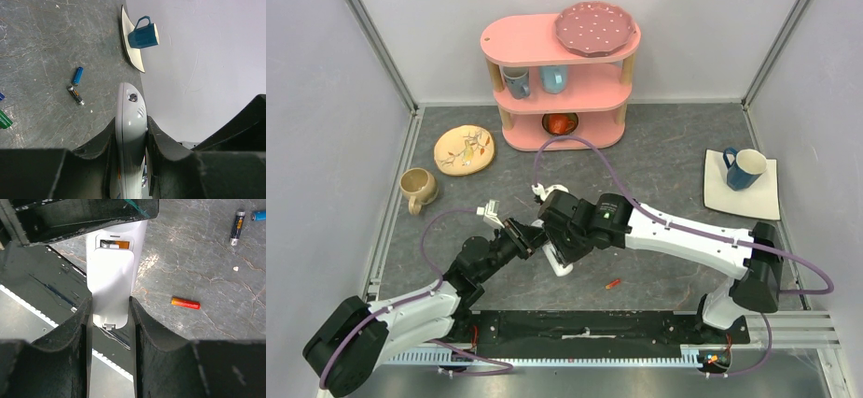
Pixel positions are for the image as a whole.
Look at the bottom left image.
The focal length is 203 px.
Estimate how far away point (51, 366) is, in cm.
4.8
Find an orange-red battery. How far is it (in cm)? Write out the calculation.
Position in the image: (185, 303)
Edges: (171, 300), (200, 306)
Apparent size = √((200 − 171)² + (306 − 300)²) = 30 px
Real size ≈ 4.3 cm
Distance from the camera = focal length × real size / apparent size = 203 × 4.3 / 30 = 29.1 cm
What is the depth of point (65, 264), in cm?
32.2
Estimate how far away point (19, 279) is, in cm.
34.5
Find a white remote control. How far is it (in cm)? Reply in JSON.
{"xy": [109, 269], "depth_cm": 13.3}
